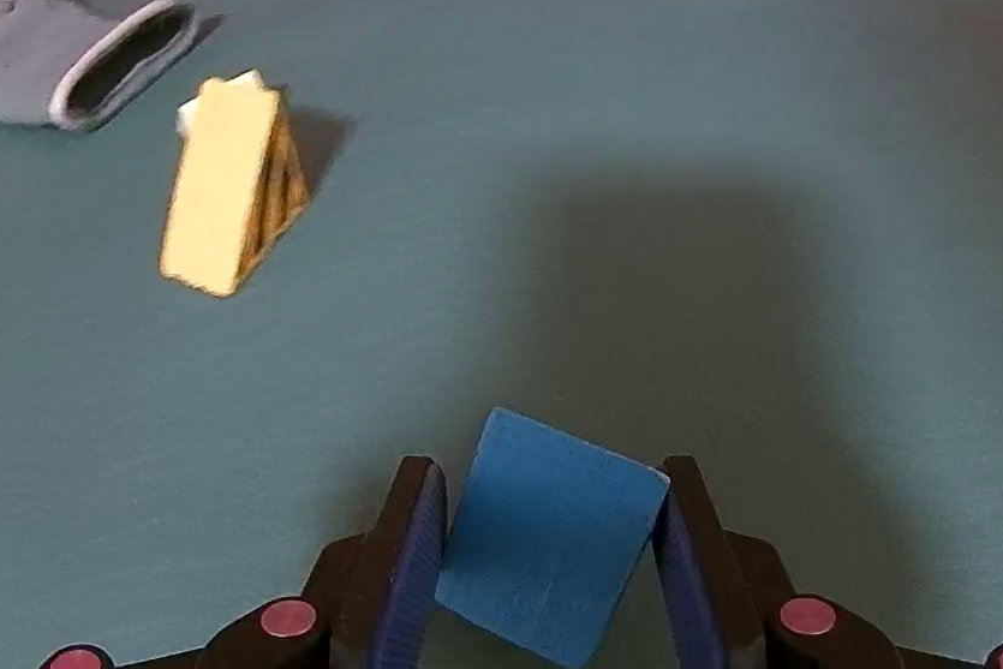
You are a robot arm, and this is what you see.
1. Out of the grey glove near x=33, y=59 and the blue block near x=553, y=515, which is closer in?
the blue block
2. I'm about to grab the blue block near x=553, y=515. How wide is it? [centimeters]
2.9 centimetres
